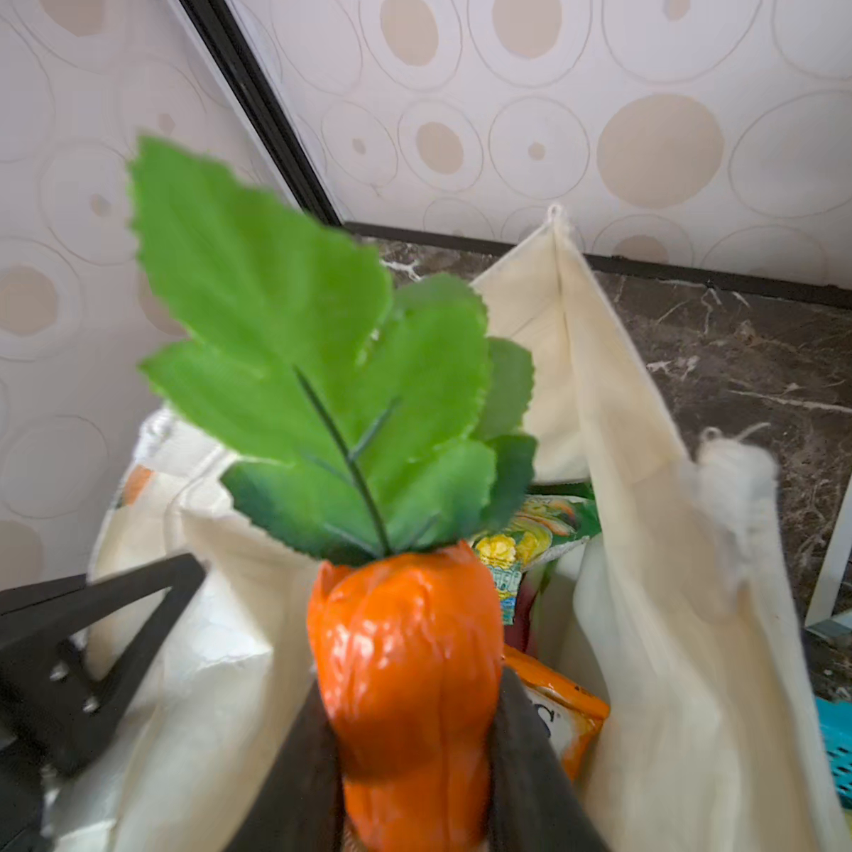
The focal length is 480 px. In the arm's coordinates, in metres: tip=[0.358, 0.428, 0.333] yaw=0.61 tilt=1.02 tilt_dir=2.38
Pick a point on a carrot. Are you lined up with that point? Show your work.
Carrot: at (407, 628)
Where the gripper would land if lowered vertically: (413, 694)
Offset right in the picture ≈ 0.010 m
Offset up in the picture ≈ 0.006 m
Picture right, in the arm's axes = (cos(yaw), sin(yaw)) = (cos(0.61), sin(0.61)) = (0.820, 0.573)
Picture up, in the arm's axes = (-sin(yaw), cos(yaw)) = (-0.573, 0.820)
Move = offset right × picture right + offset up × picture up = 0.010 × (0.820, 0.573) + 0.006 × (-0.573, 0.820) = (0.005, 0.011) m
Target = tip + move = (0.358, 0.428) + (0.005, 0.011) = (0.363, 0.439) m
Length of the move = √(0.005² + 0.011²) = 0.012 m
Lined up (within 0.02 m)? 0.012 < 0.02, so yes
